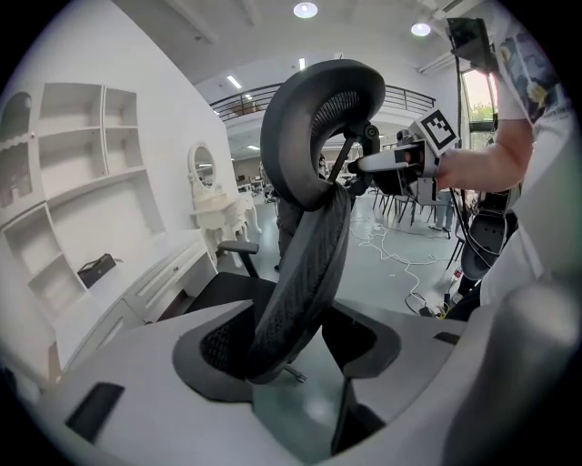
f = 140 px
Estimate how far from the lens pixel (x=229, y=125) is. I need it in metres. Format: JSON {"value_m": 3.35}
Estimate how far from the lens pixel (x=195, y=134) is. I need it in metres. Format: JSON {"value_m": 1.32}
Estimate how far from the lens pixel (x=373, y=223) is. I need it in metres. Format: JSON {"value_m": 2.23}
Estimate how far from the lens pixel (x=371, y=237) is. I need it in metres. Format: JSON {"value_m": 1.84}
